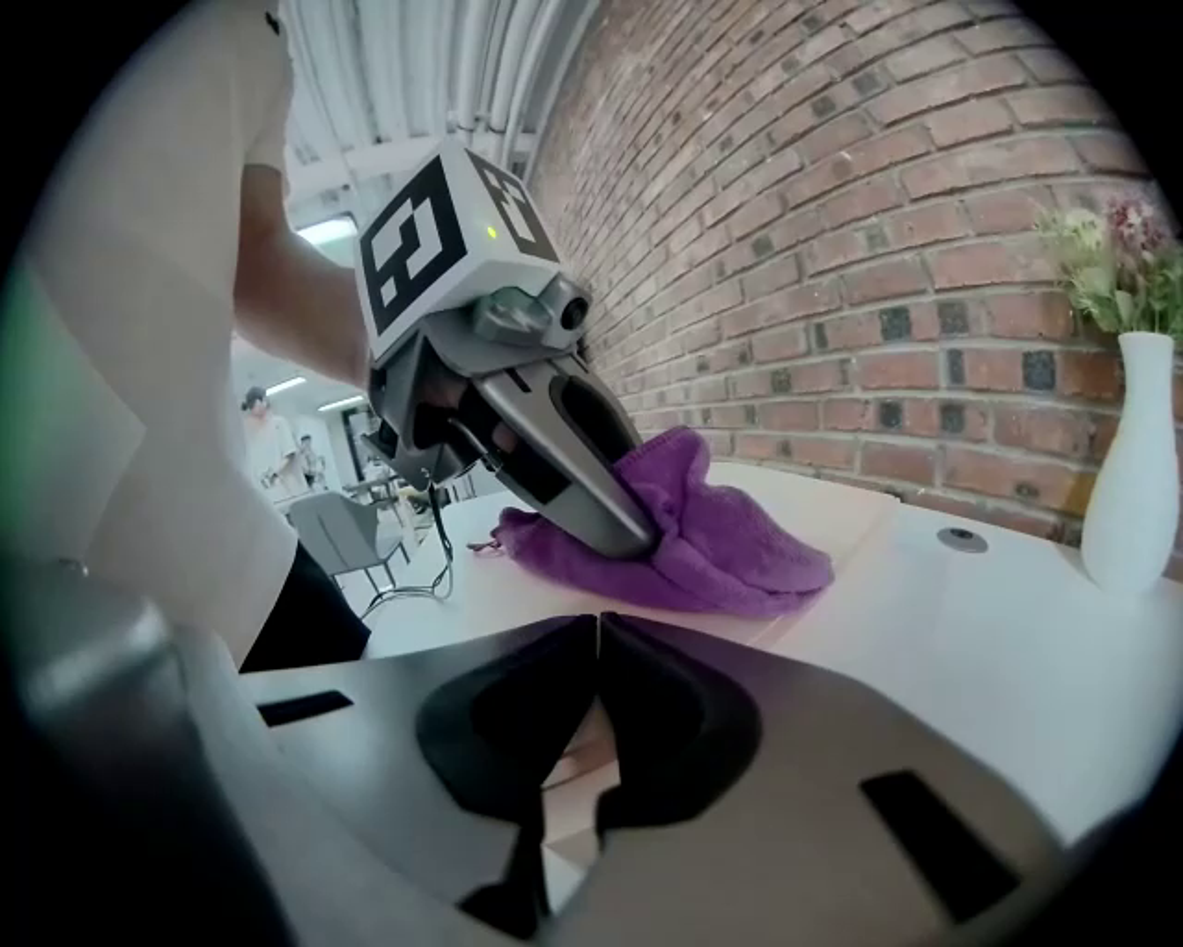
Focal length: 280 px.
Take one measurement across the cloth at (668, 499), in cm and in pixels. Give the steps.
Physical size ≈ 9.4 cm
Edge pixels: (656, 607), (676, 429)
Apparent size = √((676 - 656)² + (607 - 429)²) = 179 px
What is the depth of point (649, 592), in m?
0.135
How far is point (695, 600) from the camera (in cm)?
12.8
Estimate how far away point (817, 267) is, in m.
0.294
